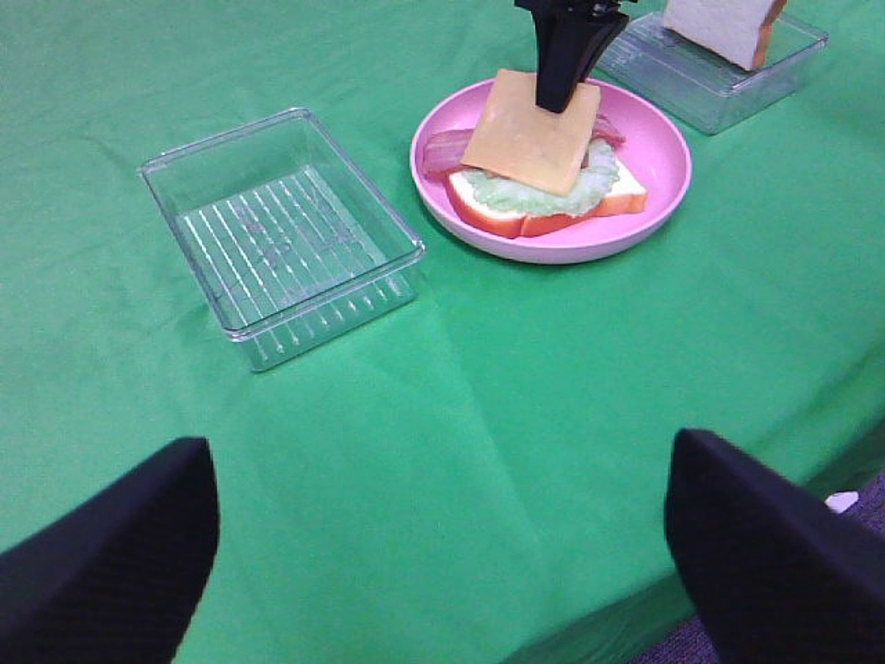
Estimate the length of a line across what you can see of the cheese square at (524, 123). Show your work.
True span ≈ 8.4 cm
Edges: (483, 110), (587, 143)
Span in the image = sqrt((587 - 483)^2 + (143 - 110)^2) = 109 px
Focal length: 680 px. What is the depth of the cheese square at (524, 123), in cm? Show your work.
Distance from the camera = focal length * true span / span in the image = 680 * 8.4 / 109 = 52.4 cm
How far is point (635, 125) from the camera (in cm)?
55.8
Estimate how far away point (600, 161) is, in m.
0.52
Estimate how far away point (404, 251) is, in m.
0.45
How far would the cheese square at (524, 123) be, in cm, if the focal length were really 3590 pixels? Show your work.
Distance from the camera = focal length * true span / span in the image = 3590 * 8.4 / 109 = 276.7 cm
